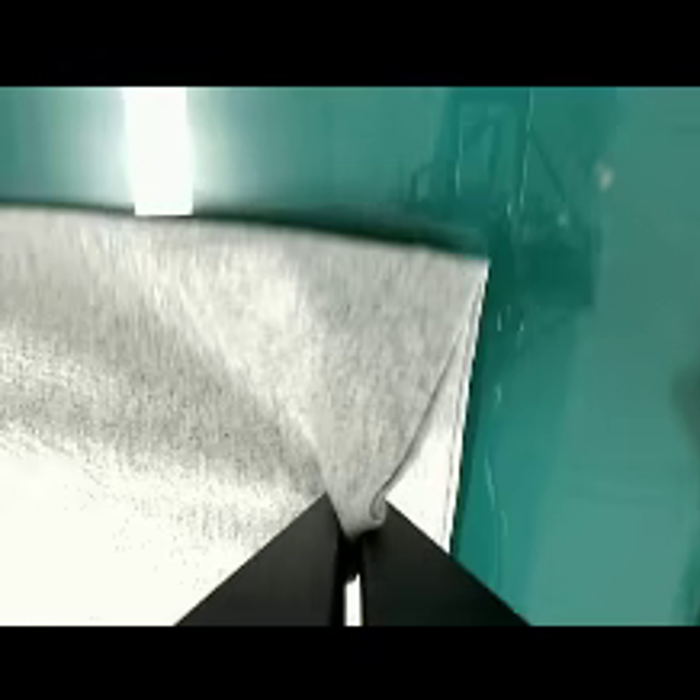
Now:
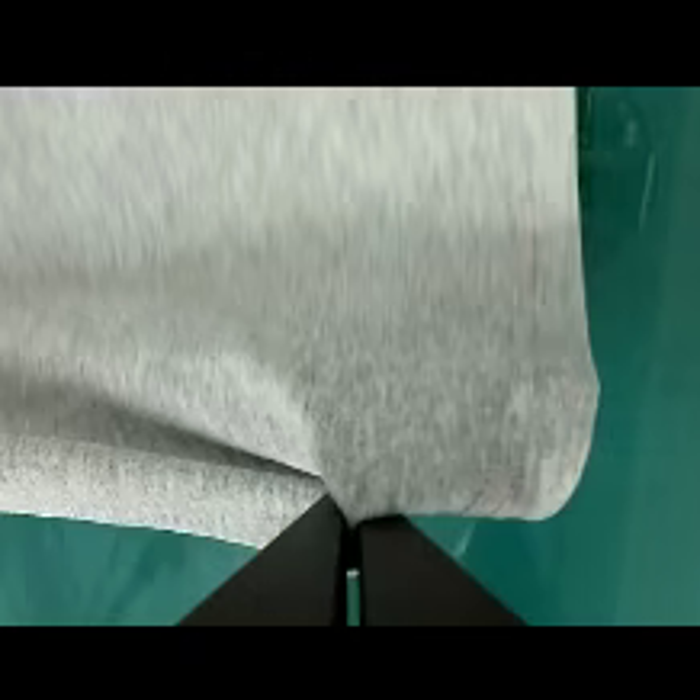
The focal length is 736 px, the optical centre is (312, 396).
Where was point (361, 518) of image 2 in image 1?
on the gripper
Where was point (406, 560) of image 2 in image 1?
on the gripper
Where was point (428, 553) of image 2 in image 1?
on the gripper
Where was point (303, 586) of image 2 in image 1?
on the gripper
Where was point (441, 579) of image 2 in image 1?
on the gripper
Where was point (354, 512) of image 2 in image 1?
on the gripper
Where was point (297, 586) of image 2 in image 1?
on the gripper
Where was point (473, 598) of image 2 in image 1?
on the gripper
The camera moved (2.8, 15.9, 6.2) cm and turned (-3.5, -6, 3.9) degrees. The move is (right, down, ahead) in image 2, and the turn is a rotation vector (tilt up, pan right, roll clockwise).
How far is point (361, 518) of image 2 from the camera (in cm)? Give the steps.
Same point in image 1: it moves with the camera, so can't triangulate
Depth by eye: about 14.7 cm
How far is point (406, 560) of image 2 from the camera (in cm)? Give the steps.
Same point in image 1: it moves with the camera, so can't triangulate
Depth by eye: about 12.5 cm
